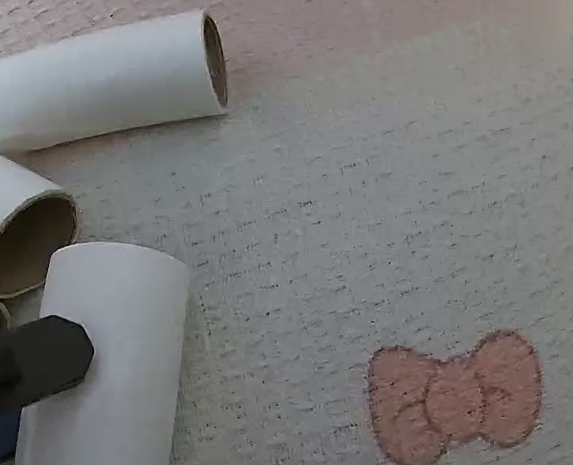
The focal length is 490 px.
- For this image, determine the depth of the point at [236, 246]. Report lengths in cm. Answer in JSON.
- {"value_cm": 18.3}
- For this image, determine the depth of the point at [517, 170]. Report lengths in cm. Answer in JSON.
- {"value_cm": 17.5}
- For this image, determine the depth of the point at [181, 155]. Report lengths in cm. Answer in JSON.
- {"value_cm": 21.0}
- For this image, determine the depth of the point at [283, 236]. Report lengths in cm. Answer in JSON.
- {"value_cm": 18.2}
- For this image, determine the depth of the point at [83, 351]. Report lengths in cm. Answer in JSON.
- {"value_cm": 12.2}
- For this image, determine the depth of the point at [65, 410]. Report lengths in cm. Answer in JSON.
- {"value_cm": 12.1}
